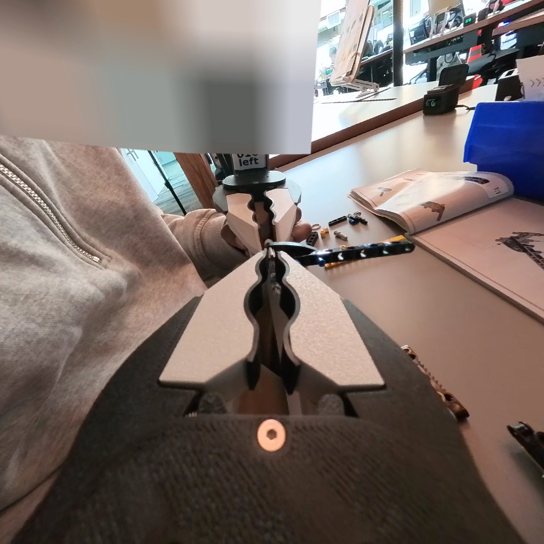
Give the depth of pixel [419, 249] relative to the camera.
275 millimeters

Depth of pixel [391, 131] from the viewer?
662 millimeters

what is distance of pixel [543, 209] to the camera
252 millimeters

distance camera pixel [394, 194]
380 millimeters

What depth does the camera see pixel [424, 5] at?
3999 millimeters

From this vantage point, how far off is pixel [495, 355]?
167 millimeters

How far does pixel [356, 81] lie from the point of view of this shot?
1080 millimeters

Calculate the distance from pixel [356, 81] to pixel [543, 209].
1159 millimeters

